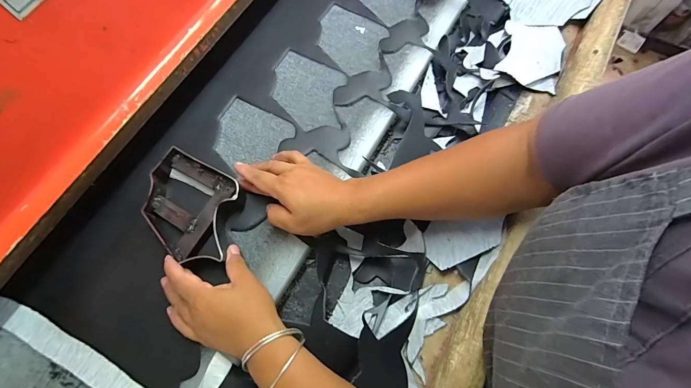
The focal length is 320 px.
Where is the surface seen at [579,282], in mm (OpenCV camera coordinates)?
(147, 56, 206)

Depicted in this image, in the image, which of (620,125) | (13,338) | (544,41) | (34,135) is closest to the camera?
(620,125)

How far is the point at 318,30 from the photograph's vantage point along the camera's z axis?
1.672 ft

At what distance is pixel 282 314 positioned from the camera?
1.330 ft

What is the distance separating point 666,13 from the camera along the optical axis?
162.7 centimetres

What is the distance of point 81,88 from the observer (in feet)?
1.10

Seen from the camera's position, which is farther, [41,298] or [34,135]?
[41,298]

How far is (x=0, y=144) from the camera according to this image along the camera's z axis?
291 mm

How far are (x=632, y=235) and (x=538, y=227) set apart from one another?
0.07m

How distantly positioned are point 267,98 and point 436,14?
306mm

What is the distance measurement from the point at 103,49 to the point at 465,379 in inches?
20.18

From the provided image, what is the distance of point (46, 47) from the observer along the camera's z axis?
0.29 m

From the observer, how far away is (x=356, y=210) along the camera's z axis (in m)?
0.36

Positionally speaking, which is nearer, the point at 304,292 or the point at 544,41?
the point at 304,292

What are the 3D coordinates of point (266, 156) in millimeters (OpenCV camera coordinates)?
(-109, -51, 439)

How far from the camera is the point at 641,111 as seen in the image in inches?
8.96

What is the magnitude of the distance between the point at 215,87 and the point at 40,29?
211 millimetres

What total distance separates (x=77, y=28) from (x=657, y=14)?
236.9 cm

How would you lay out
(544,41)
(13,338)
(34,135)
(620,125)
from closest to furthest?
(620,125)
(34,135)
(13,338)
(544,41)

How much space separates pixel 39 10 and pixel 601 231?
1.535 ft

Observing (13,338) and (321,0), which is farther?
(321,0)

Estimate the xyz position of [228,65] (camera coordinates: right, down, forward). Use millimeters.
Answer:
(-178, -195, 485)

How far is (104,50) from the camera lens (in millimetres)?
338
